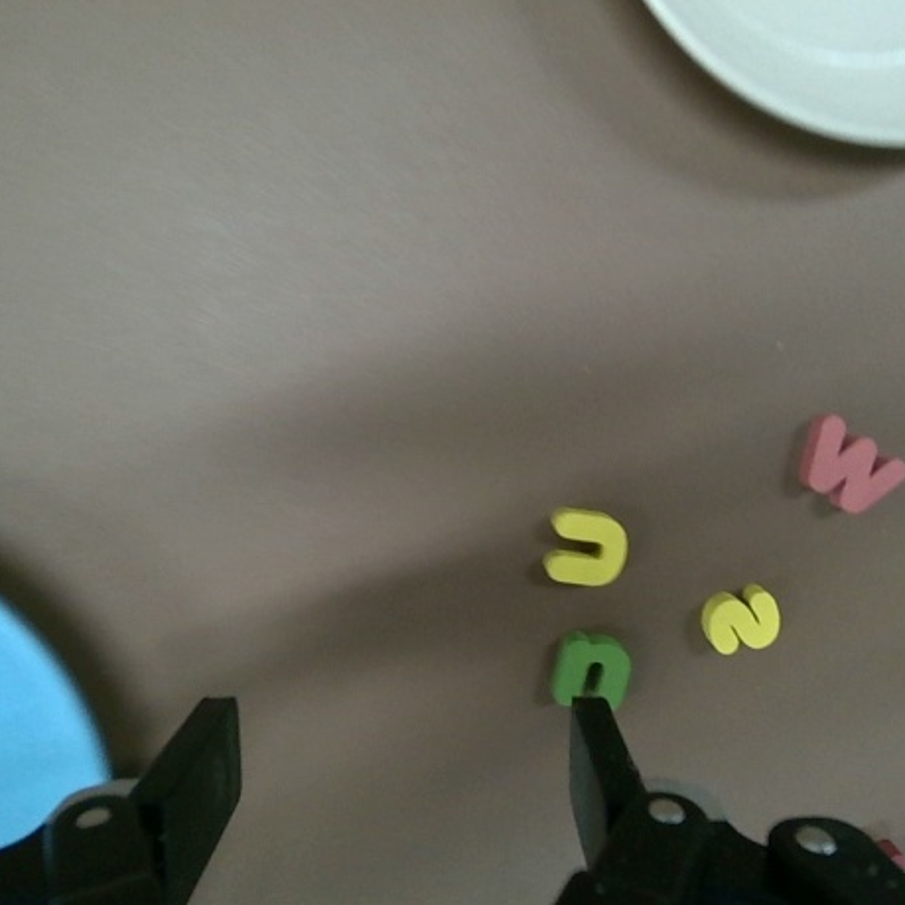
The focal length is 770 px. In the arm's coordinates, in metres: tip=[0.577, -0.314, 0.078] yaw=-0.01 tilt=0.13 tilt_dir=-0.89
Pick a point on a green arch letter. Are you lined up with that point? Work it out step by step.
Green arch letter: pixel (588, 671)
Where the gripper would land: (397, 580)
Offset right in the image ≈ 0.064 m
Offset up in the image ≈ -0.036 m
Image right, in the arm's axes = (cos(yaw), sin(yaw)) = (cos(-0.01), sin(-0.01)) = (1.000, -0.010)
Image up, in the arm's axes = (-sin(yaw), cos(yaw)) = (0.010, 1.000)
Move = offset right × image right + offset up × image up = 0.064 × (1.000, -0.010) + (-0.036) × (0.010, 1.000) = (0.064, -0.037) m
Goal = tip + move = (0.577, -0.314) + (0.064, -0.037) = (0.641, -0.351) m
Length of the move = √(0.064² + (-0.037)²) = 0.074 m
Lined up (within 0.02 m)? 0.074 ≥ 0.02, so no
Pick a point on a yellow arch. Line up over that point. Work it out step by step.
Yellow arch: pixel (588, 547)
Where the gripper would land: (397, 580)
Offset right in the image ≈ 0.064 m
Offset up in the image ≈ 0.008 m
Image right, in the arm's axes = (cos(yaw), sin(yaw)) = (cos(-0.01), sin(-0.01)) = (1.000, -0.010)
Image up, in the arm's axes = (-sin(yaw), cos(yaw)) = (0.010, 1.000)
Move = offset right × image right + offset up × image up = 0.064 × (1.000, -0.010) + 0.008 × (0.010, 1.000) = (0.064, 0.007) m
Goal = tip + move = (0.577, -0.314) + (0.064, 0.007) = (0.641, -0.307) m
Length of the move = √(0.064² + 0.007²) = 0.064 m
Already lined up (within 0.02 m)? 0.064 ≥ 0.02, so no
